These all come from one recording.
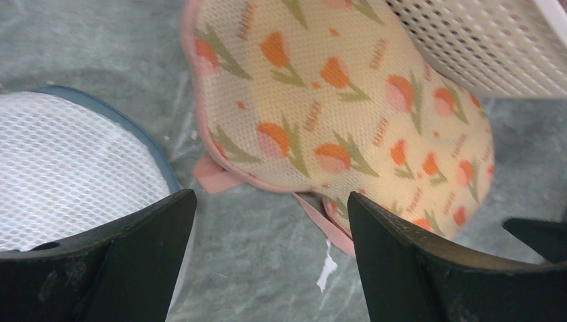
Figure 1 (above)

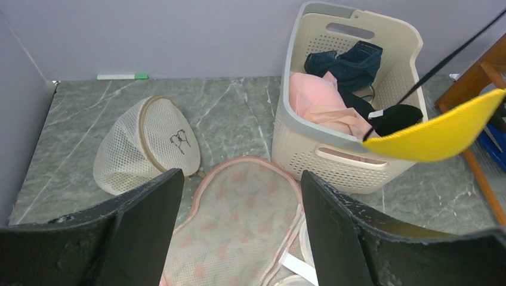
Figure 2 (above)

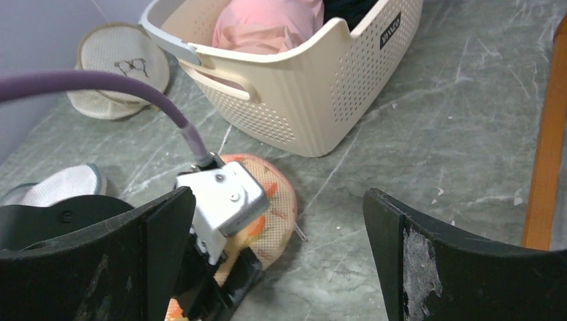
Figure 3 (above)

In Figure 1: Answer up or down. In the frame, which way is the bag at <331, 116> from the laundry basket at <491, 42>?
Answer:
down
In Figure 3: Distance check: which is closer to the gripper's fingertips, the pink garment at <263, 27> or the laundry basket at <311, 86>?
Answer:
laundry basket
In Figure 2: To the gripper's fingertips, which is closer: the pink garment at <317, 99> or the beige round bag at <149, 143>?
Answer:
beige round bag
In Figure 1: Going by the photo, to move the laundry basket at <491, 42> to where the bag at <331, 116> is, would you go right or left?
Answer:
left
